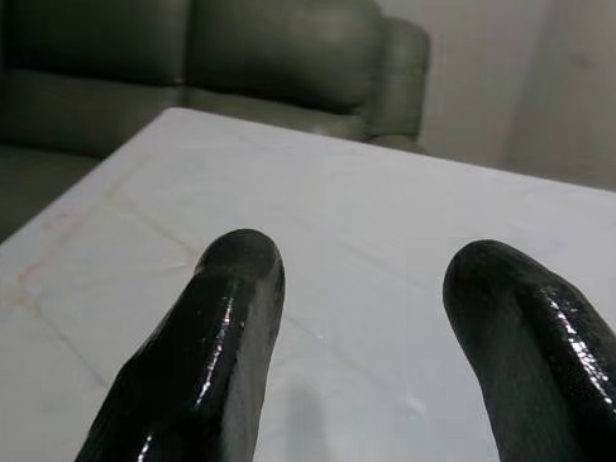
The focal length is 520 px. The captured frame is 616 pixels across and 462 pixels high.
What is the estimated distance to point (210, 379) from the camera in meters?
0.06

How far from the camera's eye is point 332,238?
444 millimetres

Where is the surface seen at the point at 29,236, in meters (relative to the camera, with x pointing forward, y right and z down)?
(0.369, -0.194, 0.003)

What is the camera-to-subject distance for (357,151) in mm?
879

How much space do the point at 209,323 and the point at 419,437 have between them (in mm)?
221

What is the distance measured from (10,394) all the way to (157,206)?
0.738 ft

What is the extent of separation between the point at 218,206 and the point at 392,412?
259mm

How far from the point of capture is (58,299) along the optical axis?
310mm

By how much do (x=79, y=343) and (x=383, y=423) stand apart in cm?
16.5

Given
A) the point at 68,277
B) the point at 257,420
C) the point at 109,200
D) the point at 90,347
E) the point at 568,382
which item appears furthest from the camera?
the point at 109,200

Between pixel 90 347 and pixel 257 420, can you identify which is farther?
pixel 90 347

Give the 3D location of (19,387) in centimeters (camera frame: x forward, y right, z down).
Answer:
(24.7, -13.4, 7.3)

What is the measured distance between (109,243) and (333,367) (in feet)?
0.63

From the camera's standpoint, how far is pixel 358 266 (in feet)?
1.33

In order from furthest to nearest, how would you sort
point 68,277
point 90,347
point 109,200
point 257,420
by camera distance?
1. point 109,200
2. point 68,277
3. point 90,347
4. point 257,420

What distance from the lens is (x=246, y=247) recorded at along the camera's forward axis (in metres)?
0.09

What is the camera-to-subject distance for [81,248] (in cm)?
36.5

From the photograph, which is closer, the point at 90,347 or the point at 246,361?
the point at 246,361

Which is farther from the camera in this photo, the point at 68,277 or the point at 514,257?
the point at 68,277

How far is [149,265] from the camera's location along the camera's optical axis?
1.185 ft

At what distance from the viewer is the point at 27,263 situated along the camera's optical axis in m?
0.34

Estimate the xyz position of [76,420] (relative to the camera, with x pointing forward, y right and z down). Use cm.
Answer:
(23.5, -10.2, 8.4)
